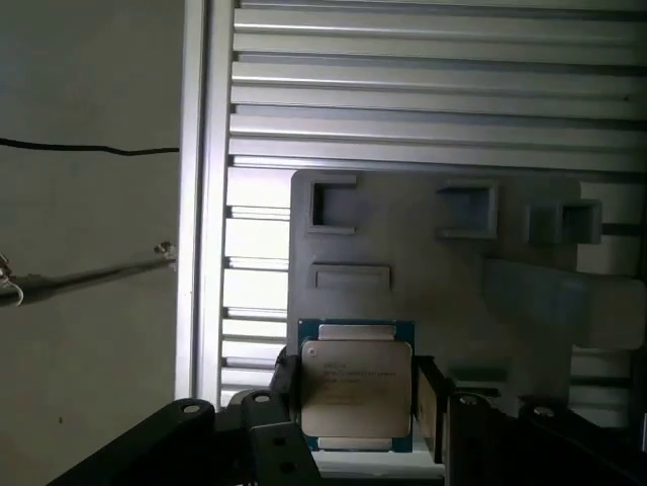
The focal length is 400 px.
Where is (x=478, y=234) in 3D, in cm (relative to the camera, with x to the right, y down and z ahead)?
(10.2, -0.9, 26.3)

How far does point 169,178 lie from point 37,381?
726 millimetres

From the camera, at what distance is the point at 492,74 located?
300mm

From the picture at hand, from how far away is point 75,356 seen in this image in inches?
46.08

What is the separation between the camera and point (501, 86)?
300 millimetres

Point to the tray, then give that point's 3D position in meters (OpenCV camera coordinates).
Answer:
[425,262], at (0.076, 0.011, 0.301)

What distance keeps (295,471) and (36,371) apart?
4.676 feet

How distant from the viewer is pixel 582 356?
0.308 meters

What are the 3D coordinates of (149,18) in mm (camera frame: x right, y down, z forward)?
(-495, -646, 1115)

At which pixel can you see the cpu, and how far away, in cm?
(357,390), 15.5 cm

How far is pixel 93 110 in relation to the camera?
1.136 m

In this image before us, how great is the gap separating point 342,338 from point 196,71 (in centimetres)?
24.8

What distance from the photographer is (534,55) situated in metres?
0.298

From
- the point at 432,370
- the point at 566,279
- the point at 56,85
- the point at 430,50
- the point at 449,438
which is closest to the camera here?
the point at 449,438

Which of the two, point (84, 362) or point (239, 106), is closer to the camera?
point (239, 106)

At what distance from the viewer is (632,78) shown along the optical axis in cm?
29.6

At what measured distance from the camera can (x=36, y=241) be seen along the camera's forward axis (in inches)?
45.70

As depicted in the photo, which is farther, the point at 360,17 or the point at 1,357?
the point at 1,357

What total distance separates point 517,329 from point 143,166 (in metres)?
1.108
